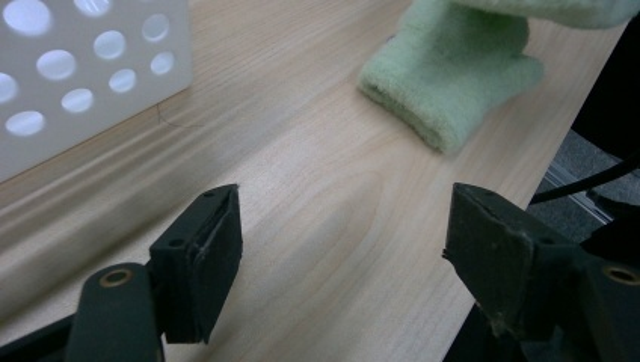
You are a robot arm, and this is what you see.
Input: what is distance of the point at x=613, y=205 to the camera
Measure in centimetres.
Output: 99.5 cm
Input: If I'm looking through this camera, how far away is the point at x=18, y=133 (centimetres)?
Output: 9.6 cm
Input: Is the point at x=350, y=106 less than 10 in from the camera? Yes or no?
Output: yes
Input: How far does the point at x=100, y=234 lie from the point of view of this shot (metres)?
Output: 0.107 m
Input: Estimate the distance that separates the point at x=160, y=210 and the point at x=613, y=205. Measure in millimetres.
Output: 1299 mm
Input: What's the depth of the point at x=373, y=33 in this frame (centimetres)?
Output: 19.2 cm
